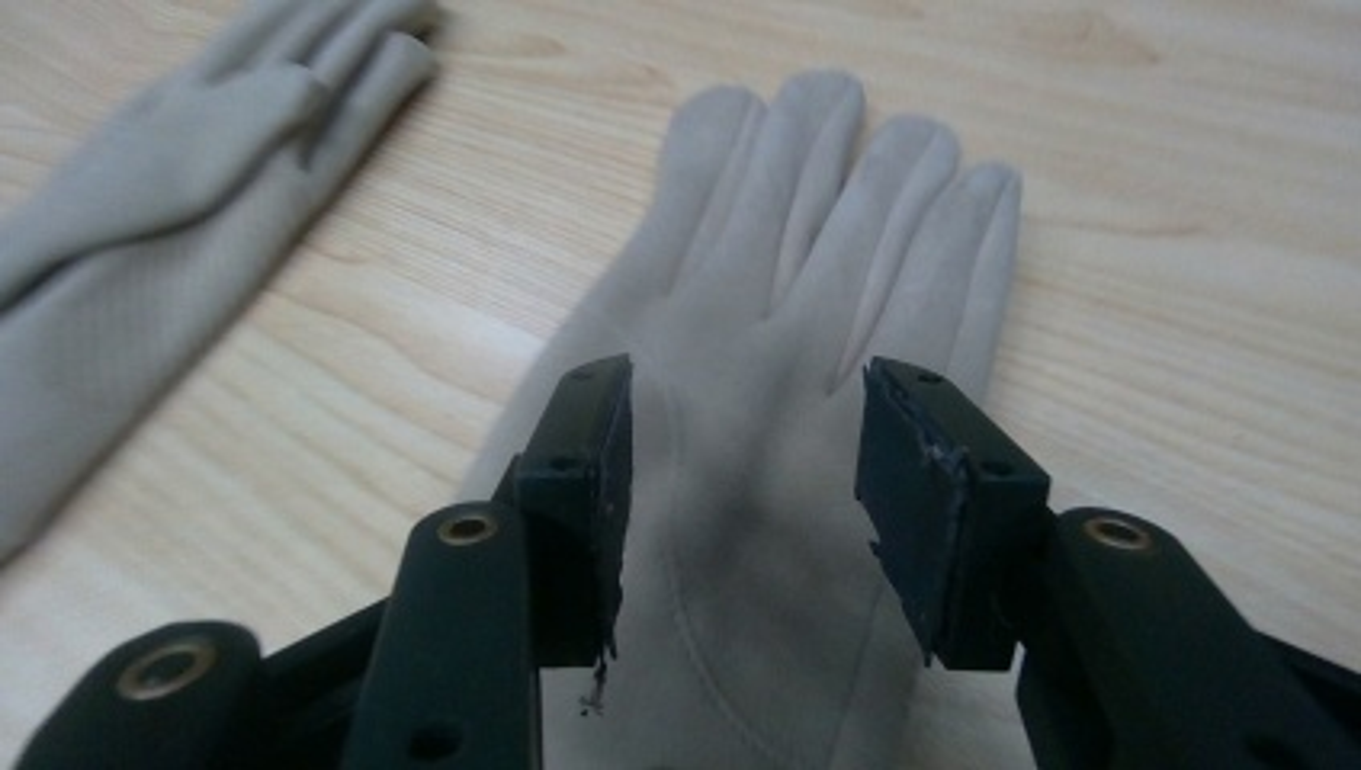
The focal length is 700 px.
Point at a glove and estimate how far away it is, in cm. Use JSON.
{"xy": [142, 245], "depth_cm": 16.5}
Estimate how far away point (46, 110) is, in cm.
22.2
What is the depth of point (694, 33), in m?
0.218
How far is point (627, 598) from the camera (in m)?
0.101
